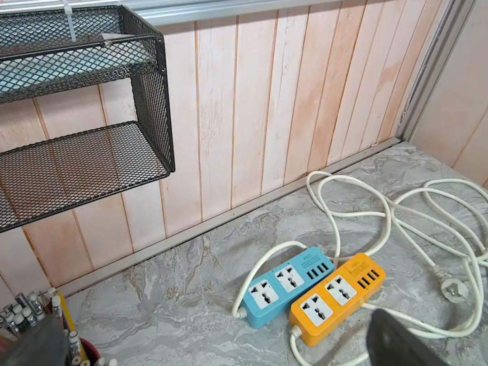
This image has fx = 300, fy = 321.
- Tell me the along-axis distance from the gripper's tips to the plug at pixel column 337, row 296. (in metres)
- About 0.243 metres
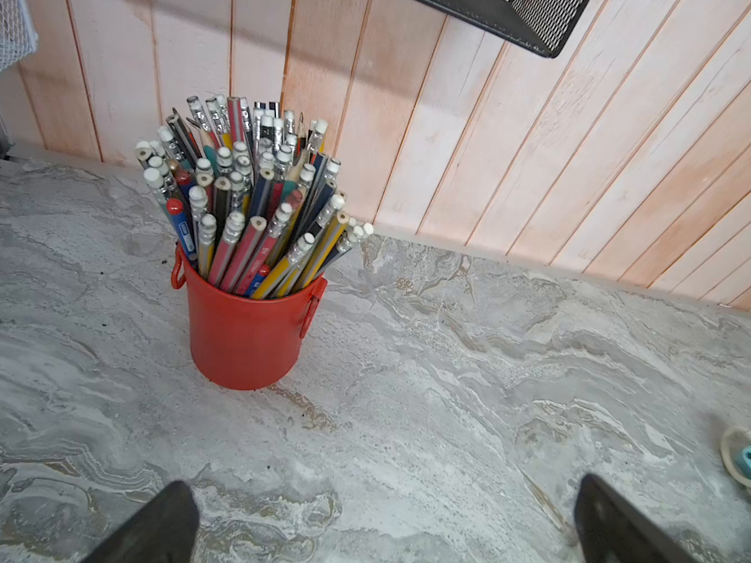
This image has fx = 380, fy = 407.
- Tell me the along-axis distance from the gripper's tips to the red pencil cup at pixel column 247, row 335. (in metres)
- About 0.145 metres
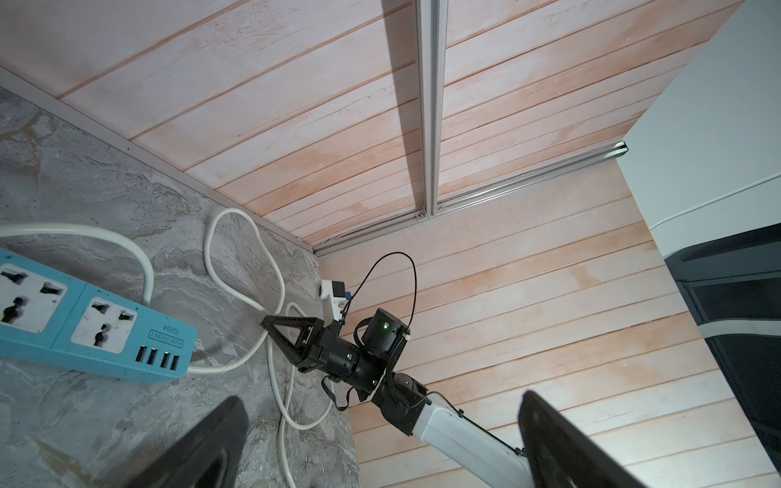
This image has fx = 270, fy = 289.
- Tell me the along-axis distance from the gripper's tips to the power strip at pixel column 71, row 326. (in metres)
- About 0.092 metres
